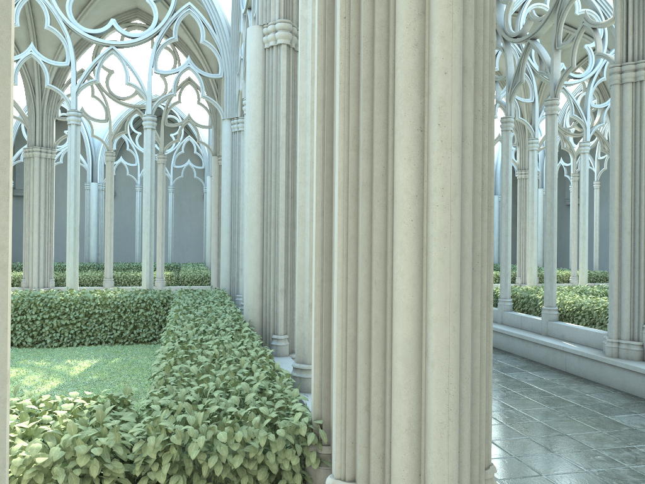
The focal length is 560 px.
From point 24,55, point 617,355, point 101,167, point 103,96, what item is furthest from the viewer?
point 101,167

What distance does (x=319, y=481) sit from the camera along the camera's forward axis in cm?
262

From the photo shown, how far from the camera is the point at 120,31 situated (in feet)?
32.8

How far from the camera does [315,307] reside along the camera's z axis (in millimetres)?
2666

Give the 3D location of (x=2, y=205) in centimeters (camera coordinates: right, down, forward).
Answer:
(-113, -13, 198)

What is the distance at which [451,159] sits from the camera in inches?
81.2

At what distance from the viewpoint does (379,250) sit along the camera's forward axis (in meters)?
2.20

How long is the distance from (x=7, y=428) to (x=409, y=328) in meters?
1.51

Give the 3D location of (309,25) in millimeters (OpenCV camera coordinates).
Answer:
(-102, -1714, 4425)

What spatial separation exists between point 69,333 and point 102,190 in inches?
571

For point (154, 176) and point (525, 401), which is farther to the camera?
point (154, 176)

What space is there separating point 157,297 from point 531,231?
7.82m

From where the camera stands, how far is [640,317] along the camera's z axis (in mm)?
6925

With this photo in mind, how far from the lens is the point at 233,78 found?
1035 cm

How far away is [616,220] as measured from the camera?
7.07 meters

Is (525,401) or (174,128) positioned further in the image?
(174,128)

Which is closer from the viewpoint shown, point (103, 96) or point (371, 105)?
point (371, 105)

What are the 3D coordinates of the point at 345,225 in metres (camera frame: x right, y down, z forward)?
(0.09, -0.07, 2.26)

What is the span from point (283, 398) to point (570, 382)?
5487 millimetres

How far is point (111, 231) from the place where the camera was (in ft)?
47.2

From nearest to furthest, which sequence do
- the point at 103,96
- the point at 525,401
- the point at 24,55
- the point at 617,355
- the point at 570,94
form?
the point at 525,401 < the point at 617,355 < the point at 24,55 < the point at 570,94 < the point at 103,96

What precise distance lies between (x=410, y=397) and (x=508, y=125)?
346 inches

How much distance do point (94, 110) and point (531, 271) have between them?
62.3 ft
